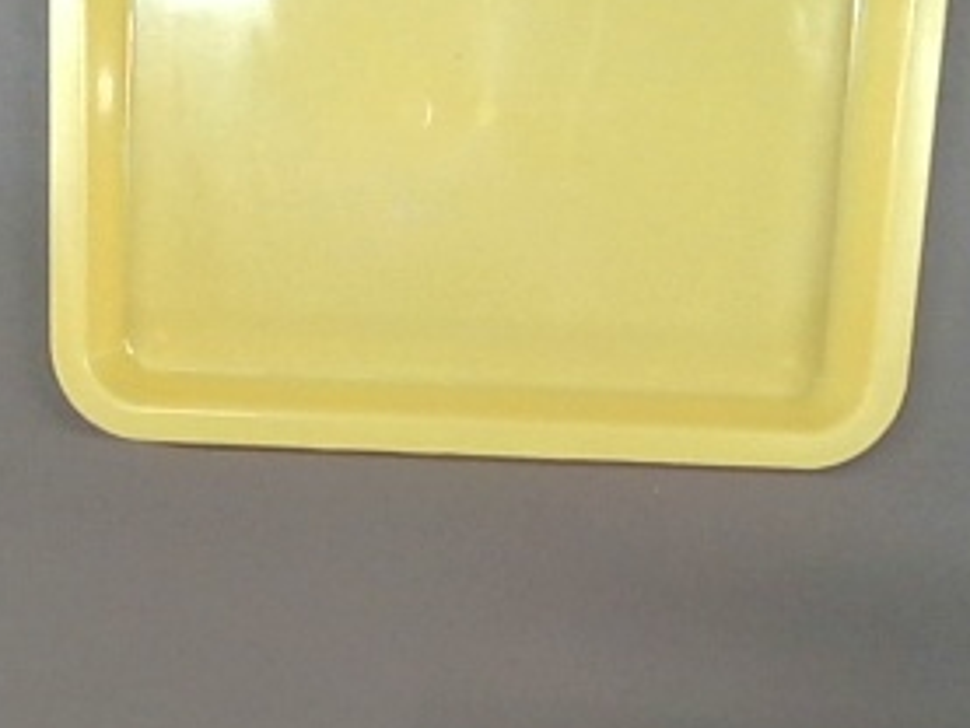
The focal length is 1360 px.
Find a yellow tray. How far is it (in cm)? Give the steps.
Location: (499, 68)
Edge pixels: (54, 80), (932, 111)
Apparent span = √((932 − 54)² + (111 − 80)²) = 879 px
Physical span ≈ 33.5 cm
Depth = focal length × physical span ÷ apparent span = 1360 × 33.5 ÷ 879 = 51.8 cm
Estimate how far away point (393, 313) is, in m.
0.55
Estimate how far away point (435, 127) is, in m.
0.54
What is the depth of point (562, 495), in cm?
55.9
